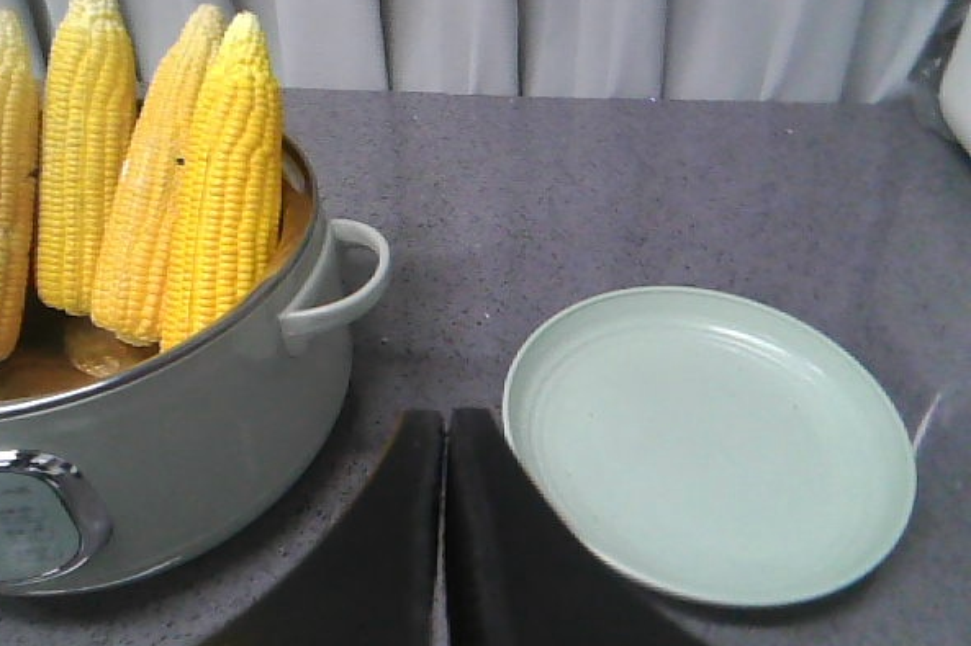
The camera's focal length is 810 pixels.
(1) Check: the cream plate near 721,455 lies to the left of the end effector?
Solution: No
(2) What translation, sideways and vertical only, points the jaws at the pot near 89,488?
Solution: Left 13.5 cm; down 12.0 cm
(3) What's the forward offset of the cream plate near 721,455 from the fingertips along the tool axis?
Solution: 25.7 cm
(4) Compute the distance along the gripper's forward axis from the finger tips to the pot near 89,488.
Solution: 16.3 cm
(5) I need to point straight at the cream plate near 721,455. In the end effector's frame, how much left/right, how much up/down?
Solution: Right 14.4 cm; down 17.1 cm
